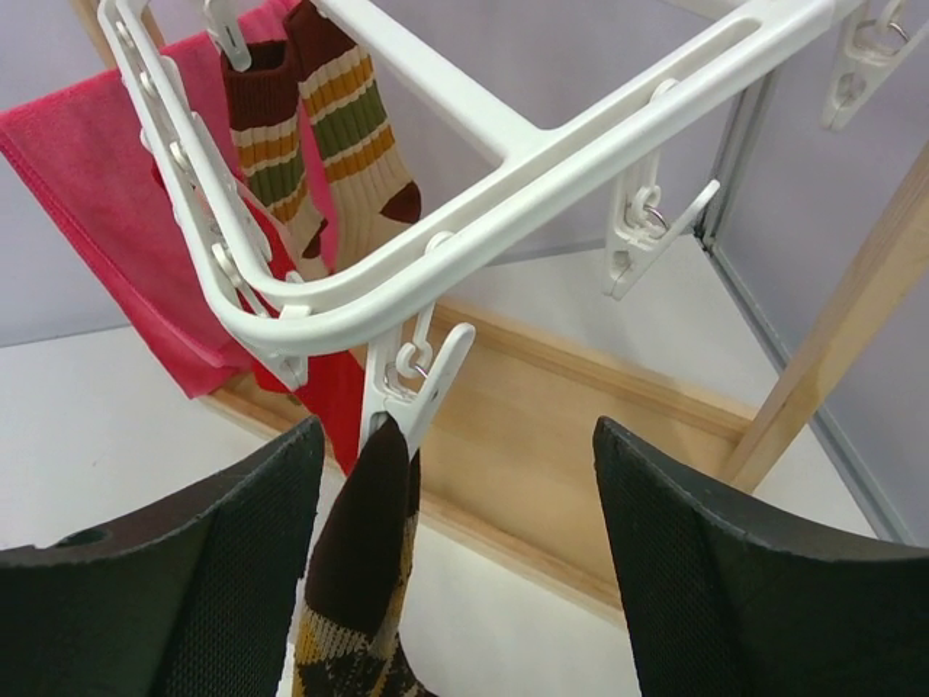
1. Current distance from fingertips to the red-pink towel at <68, 141> (mm)? Just the number.
399
2. How close are the fingertips to the argyle sock at <350, 654>, distance-wise (mm)? Just the number.
67
